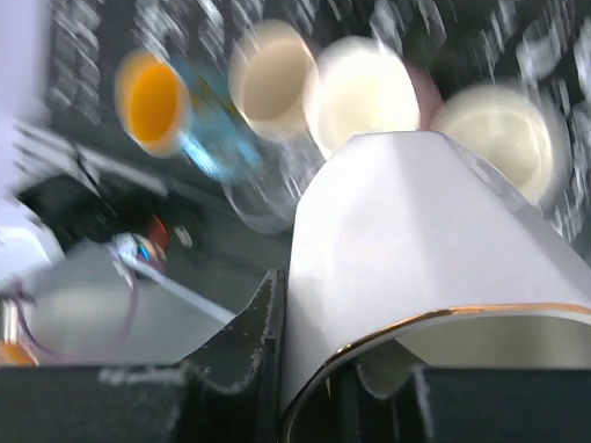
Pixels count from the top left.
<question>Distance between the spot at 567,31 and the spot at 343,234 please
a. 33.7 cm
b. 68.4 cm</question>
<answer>a. 33.7 cm</answer>
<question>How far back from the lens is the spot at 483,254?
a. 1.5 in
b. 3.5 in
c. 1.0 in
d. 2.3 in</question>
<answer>b. 3.5 in</answer>
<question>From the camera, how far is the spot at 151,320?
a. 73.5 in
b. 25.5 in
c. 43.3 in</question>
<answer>b. 25.5 in</answer>
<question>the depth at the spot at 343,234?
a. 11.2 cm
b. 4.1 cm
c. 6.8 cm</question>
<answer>a. 11.2 cm</answer>
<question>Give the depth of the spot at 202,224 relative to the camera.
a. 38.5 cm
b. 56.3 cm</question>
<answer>b. 56.3 cm</answer>
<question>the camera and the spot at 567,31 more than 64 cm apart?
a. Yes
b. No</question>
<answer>b. No</answer>
